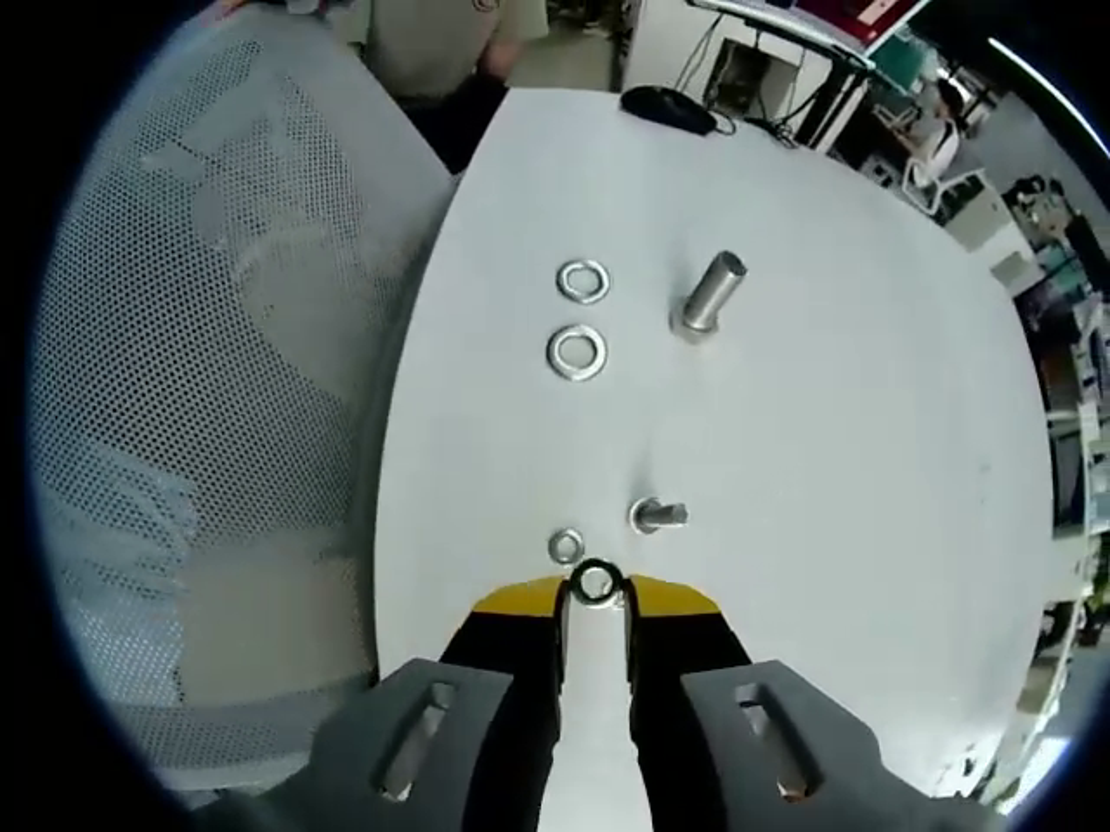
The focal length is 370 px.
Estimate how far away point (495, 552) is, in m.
0.188
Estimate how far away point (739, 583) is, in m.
0.192
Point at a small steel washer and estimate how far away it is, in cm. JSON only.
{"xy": [573, 267], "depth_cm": 23.8}
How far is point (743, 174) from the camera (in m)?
0.294
